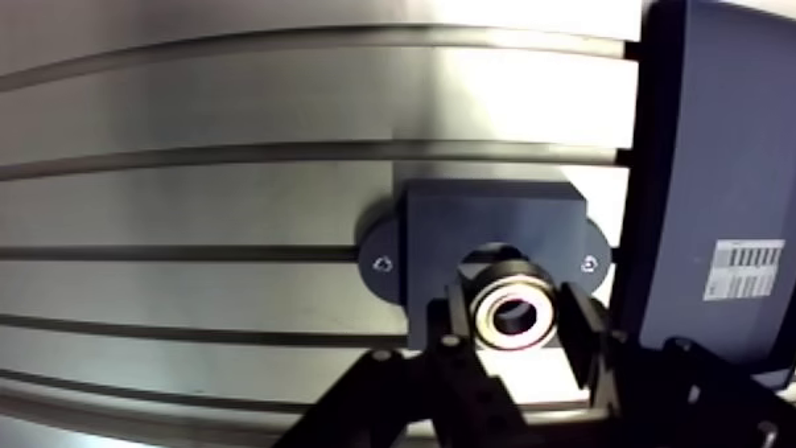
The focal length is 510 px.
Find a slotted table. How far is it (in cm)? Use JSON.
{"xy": [198, 185], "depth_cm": 21.9}
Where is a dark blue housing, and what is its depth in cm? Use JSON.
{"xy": [464, 218], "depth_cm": 20.3}
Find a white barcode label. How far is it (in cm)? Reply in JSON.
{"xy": [746, 268], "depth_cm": 23.9}
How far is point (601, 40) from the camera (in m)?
0.201
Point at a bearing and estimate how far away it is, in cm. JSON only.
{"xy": [512, 316], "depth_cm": 17.9}
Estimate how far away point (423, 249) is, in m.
0.208
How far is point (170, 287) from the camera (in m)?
0.243
